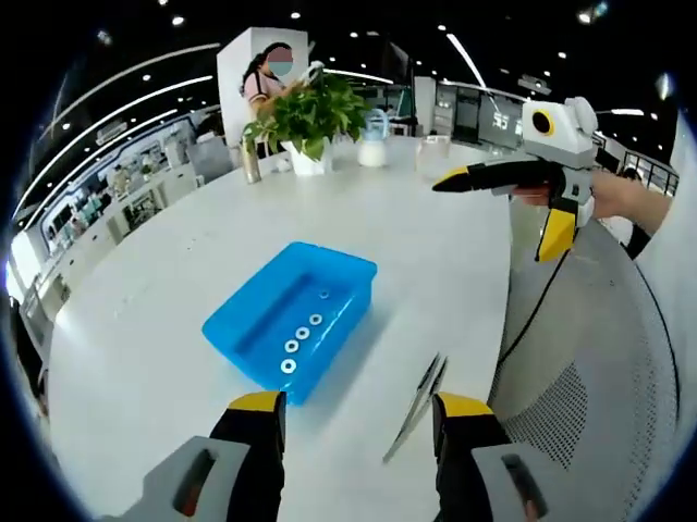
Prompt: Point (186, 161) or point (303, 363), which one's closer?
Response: point (303, 363)

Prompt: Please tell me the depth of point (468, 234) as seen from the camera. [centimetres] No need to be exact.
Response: 40 centimeters

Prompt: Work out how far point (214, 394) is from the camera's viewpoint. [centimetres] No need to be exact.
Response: 19 centimeters

